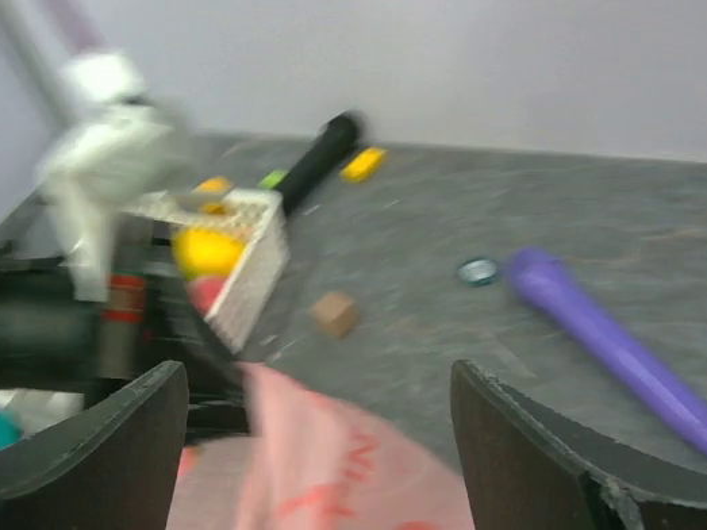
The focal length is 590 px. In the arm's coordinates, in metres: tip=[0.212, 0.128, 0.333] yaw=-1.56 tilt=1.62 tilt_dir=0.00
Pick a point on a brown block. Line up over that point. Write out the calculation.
Brown block: at (337, 310)
Where the gripper would land: below the image
Gap right in the image ≈ -0.043 m
Gap up in the image ≈ 0.288 m
Image right, in the arm's axes = (cos(yaw), sin(yaw)) = (cos(-1.56), sin(-1.56)) = (0.011, -1.000)
Image up, in the arm's axes = (-sin(yaw), cos(yaw)) = (1.000, 0.011)
Move = gap right × image right + gap up × image up = -0.043 × (0.011, -1.000) + 0.288 × (1.000, 0.011) = (0.288, 0.046) m
New position = tip + move = (0.212, 0.128) + (0.288, 0.046) = (0.500, 0.174) m
Distance to move = √(0.288² + 0.046²) = 0.292 m
Lined up before the move (within 0.02 m)? 0.292 ≥ 0.02, so no
